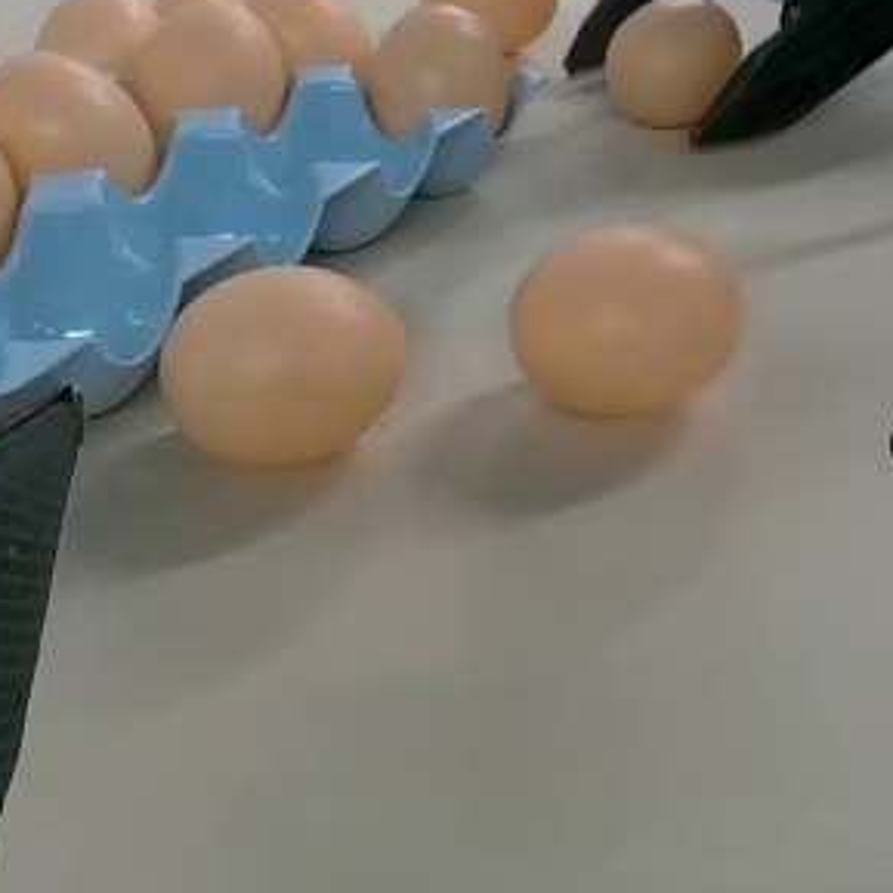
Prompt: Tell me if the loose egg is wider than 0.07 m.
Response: No.

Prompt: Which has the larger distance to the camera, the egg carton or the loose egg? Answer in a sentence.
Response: Between the egg carton and the loose egg, the greater distance from the camera belongs to the loose egg.

